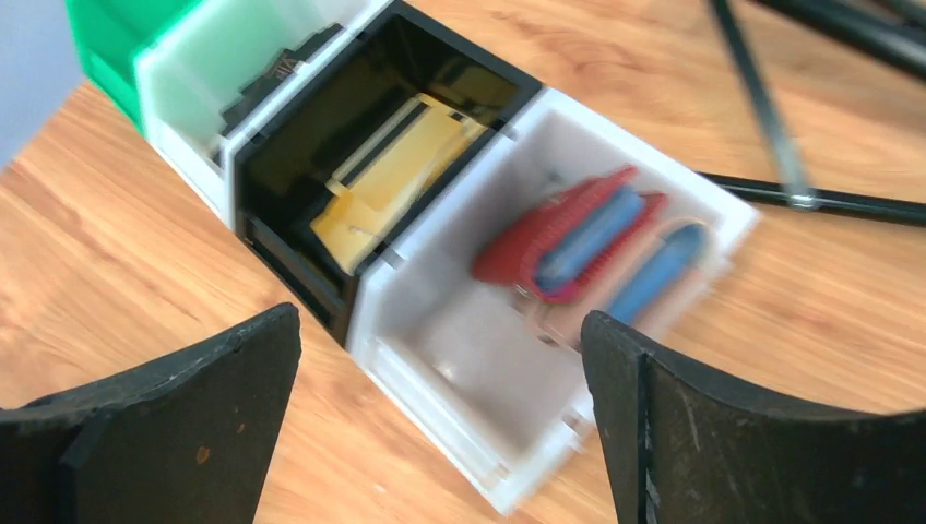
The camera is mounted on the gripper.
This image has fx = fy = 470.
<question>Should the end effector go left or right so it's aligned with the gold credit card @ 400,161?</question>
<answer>Left</answer>
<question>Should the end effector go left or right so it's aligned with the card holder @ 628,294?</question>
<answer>Right</answer>
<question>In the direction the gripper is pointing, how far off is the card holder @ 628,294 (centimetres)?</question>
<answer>2.9 centimetres</answer>
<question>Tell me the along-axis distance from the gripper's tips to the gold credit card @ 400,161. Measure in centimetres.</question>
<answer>18.0 centimetres</answer>
